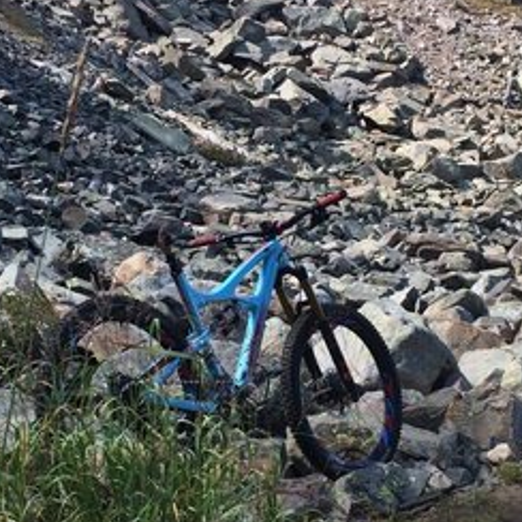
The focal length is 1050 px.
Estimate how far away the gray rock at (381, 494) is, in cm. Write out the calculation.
Edges: (332, 497), (428, 482)
True size: about 36.1 cm
Size in the image = sqrt((428 - 332)^2 + (497 - 482)^2) = 97 px
Depth = focal length * true size / size in the image = 1050 * 36.1 / 97 = 390.8 cm
